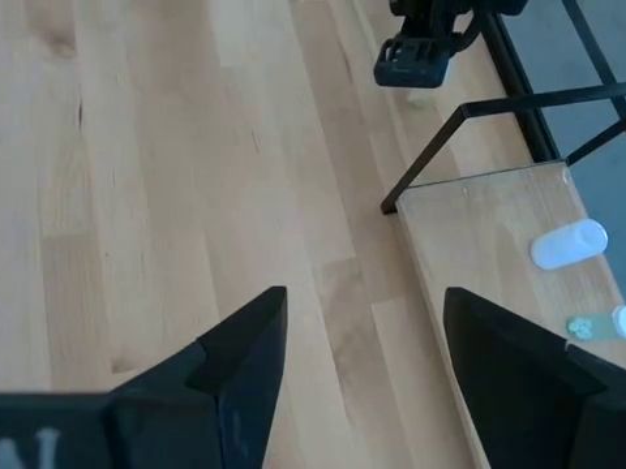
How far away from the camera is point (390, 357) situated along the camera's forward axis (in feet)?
1.31

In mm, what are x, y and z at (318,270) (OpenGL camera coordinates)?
(6, -35, -414)

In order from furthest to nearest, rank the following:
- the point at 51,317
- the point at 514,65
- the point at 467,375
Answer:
the point at 514,65, the point at 51,317, the point at 467,375

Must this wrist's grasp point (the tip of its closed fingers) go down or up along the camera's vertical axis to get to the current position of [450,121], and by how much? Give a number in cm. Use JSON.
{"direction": "up", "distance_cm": 9.6}

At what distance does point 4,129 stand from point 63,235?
12.2cm

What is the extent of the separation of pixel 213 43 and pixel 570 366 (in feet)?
1.61

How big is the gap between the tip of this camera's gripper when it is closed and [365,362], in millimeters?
305

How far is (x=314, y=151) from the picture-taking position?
451 mm

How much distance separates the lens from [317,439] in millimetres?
369

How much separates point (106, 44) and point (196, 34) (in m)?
0.09

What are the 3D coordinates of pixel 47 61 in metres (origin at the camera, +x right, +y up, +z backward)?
(-0.269, 0.175, -0.434)

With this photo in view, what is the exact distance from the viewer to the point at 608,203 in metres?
1.52

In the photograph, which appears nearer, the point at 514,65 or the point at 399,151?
the point at 399,151

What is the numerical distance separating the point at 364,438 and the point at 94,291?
0.27 m

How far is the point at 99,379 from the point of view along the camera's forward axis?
35.8 cm

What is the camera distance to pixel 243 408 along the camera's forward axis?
0.228 feet

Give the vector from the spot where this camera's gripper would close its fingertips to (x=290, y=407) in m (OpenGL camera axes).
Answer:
(-0.033, -0.133, -0.265)

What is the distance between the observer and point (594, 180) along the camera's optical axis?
60.77 inches

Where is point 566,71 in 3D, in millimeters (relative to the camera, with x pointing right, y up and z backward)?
(1030, 664, -1689)

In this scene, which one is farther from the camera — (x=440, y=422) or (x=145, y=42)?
(x=145, y=42)

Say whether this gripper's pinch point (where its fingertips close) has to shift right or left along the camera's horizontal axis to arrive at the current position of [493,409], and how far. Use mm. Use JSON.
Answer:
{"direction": "right", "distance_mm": 22}

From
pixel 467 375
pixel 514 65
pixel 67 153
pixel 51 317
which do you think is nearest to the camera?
pixel 467 375

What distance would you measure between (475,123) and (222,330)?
48.8cm

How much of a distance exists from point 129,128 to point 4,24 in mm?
173

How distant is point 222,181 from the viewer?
0.42 meters

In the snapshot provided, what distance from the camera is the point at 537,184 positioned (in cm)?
42.9

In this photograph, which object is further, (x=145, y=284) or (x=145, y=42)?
(x=145, y=42)
